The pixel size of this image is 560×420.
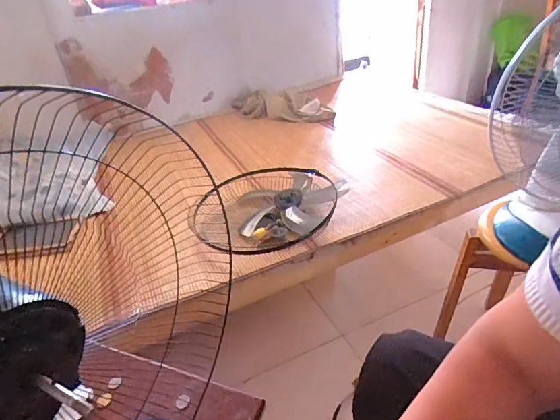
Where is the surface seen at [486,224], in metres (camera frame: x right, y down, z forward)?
(0.474, 0.032, 0.904)

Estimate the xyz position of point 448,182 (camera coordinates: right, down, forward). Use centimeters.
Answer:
(49.4, -8.1, 115.4)

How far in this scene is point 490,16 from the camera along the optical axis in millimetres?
2188

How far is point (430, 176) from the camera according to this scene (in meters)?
1.186

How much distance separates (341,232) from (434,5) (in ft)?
5.181

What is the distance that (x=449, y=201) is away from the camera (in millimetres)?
1103

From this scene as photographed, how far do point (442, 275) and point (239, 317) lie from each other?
2.680ft

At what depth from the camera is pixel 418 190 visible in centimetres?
112.4

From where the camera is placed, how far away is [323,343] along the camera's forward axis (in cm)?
116.3

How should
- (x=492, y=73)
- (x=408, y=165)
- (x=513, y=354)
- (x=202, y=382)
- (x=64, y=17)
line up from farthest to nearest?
(x=492, y=73), (x=64, y=17), (x=408, y=165), (x=202, y=382), (x=513, y=354)

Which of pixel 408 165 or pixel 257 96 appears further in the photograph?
pixel 257 96

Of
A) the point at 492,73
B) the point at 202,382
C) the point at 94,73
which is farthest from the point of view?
the point at 492,73

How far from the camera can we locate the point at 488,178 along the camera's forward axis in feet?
3.743

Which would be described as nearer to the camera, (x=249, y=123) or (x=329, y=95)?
(x=249, y=123)

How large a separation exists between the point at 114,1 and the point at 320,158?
1233mm

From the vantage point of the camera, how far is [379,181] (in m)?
1.182

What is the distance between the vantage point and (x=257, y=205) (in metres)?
1.157

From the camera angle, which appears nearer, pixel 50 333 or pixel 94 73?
pixel 50 333

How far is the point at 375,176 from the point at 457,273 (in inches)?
15.26

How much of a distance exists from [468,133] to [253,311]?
37.03 inches

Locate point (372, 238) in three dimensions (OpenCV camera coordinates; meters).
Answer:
(0.250, 0.077, 1.062)

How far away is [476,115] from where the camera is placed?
4.943ft

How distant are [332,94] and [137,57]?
2.913 ft
